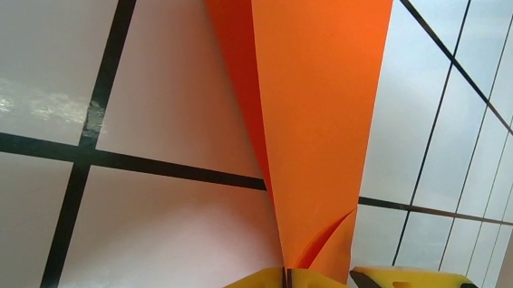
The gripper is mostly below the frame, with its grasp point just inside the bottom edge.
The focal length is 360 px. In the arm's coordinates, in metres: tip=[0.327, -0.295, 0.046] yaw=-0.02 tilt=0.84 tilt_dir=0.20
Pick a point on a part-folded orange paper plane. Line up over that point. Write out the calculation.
Part-folded orange paper plane: at (298, 8)
Where the gripper would land: (205, 238)
Error right in the picture ≈ 0.041 m
Error up in the picture ≈ 0.073 m
Picture right, in the arm's axes = (cos(yaw), sin(yaw)) = (cos(-0.02), sin(-0.02)) = (1.000, -0.020)
Picture up, in the arm's axes = (-sin(yaw), cos(yaw)) = (0.020, 1.000)
Move = error right · picture right + error up · picture up = 0.041 · (1.000, -0.020) + 0.073 · (0.020, 1.000) = (0.042, 0.072) m
Goal = tip + move = (0.327, -0.295) + (0.042, 0.072) = (0.369, -0.223) m
Length of the move = √(0.042² + 0.072²) = 0.083 m
Lined up before moving (within 0.02 m)? 0.083 ≥ 0.02, so no
